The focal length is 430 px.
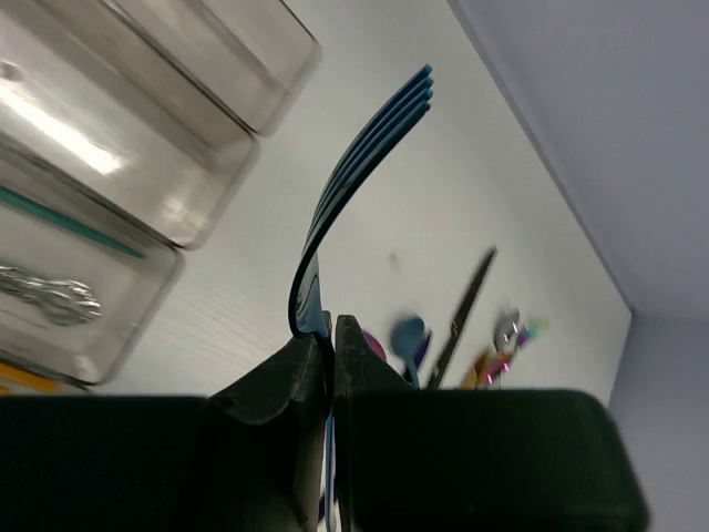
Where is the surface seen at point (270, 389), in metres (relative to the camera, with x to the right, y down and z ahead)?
(-0.015, 0.022, 0.082)

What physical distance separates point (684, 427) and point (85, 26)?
3.139ft

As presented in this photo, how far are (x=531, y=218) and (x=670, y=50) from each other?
0.720 feet

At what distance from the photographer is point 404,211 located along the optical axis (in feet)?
1.354

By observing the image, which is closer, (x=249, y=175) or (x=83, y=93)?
(x=83, y=93)

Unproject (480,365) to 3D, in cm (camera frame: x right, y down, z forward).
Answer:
(15.1, 10.7, 50.0)

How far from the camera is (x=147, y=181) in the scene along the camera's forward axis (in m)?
0.266

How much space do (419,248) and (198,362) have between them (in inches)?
9.19

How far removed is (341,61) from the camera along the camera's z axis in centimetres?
35.6

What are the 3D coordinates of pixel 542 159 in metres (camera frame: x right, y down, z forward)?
(0.257, -0.152, 0.576)

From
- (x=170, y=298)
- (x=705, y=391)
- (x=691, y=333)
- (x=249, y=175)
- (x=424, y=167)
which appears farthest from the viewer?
(x=691, y=333)

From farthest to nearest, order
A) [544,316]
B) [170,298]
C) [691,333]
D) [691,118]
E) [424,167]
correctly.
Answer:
[691,333], [544,316], [691,118], [424,167], [170,298]

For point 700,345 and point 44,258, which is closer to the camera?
point 44,258

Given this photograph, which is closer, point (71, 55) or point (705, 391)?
point (71, 55)

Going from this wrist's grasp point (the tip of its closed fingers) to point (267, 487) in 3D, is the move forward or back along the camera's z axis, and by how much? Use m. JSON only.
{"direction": "back", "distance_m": 0.096}

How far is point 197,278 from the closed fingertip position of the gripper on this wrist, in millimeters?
172

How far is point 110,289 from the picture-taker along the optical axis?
0.257 m

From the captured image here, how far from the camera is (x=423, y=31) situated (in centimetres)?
41.6

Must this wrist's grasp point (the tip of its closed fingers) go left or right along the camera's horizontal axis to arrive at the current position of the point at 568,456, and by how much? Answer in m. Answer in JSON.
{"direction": "right", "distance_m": 0.021}

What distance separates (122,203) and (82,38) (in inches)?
3.66

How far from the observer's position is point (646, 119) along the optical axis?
1.597ft

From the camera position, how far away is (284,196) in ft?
1.081

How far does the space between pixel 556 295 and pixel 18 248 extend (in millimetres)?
615

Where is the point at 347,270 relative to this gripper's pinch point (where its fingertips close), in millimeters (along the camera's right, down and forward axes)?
(3, -19, 222)

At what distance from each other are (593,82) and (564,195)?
7.17 inches

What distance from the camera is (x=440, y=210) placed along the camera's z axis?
0.445 metres

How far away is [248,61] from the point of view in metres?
0.303
